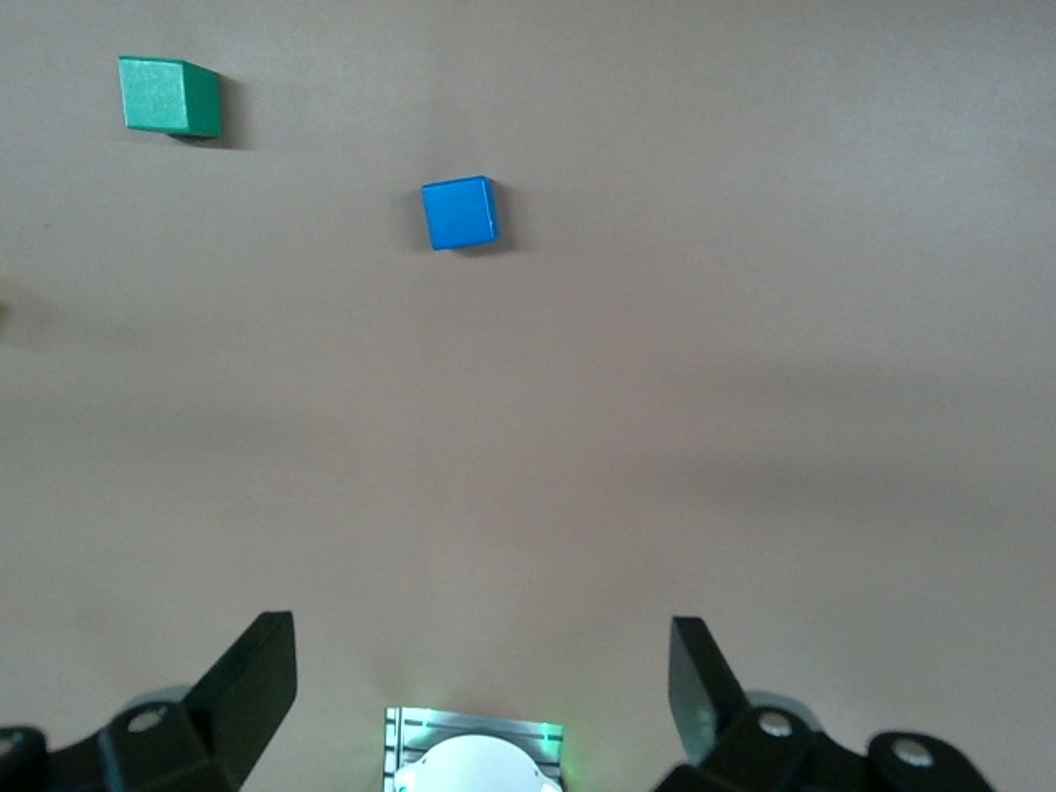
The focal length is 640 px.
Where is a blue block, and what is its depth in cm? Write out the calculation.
Pixel: (459, 207)
Edge pixels: (426, 219), (494, 207)
Size in pixels = √((494 - 426)² + (219 - 207)²) = 69 px
Actual size ≈ 5.3 cm
Distance from the camera = focal length · actual size / size in pixels = 640 · 5.3 / 69 = 49.2 cm
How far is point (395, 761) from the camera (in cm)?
71.8
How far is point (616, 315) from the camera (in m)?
0.557
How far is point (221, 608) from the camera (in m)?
0.664
